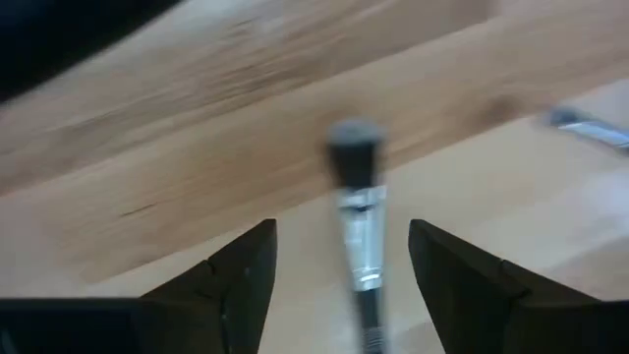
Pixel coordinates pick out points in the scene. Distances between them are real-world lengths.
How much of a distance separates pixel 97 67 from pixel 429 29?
0.383 ft

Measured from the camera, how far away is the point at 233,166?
0.399ft

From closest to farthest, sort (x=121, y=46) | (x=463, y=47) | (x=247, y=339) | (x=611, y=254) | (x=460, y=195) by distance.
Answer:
(x=247, y=339) < (x=121, y=46) < (x=463, y=47) < (x=460, y=195) < (x=611, y=254)

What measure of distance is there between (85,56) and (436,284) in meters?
0.13

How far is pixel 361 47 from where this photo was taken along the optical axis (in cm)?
11.6

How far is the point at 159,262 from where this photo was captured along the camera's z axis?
12.8cm

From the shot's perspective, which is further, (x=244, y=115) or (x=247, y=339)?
(x=244, y=115)

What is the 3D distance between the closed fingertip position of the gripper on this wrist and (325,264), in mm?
39

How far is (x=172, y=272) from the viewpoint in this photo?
0.429ft

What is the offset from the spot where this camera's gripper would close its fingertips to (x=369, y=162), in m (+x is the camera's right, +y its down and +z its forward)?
(0.011, -0.026, 0.022)

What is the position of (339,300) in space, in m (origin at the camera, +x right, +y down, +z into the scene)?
(0.011, 0.057, 0.151)

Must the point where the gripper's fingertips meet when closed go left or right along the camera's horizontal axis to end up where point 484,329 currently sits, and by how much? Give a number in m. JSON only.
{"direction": "right", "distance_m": 0.026}

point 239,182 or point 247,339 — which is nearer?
point 247,339

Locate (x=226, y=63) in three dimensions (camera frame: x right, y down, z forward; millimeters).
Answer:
(-31, -40, 110)

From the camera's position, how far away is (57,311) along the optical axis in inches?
1.38

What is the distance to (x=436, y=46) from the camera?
12.1cm

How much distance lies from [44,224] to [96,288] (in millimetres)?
32

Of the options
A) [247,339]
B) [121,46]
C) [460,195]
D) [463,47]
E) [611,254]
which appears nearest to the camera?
[247,339]

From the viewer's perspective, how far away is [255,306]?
0.261ft

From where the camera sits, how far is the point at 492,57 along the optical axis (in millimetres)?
127

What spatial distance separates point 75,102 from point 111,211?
0.04 m

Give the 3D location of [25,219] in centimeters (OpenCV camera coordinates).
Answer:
(-10.5, 1.4, 11.4)

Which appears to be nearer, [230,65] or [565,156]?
[230,65]

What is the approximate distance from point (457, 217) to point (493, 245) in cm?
2.9

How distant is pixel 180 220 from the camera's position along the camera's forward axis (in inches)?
4.89

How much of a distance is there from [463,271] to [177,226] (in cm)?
10.3

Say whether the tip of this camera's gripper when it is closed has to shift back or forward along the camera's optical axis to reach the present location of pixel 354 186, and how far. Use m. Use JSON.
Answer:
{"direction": "forward", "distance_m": 0.024}
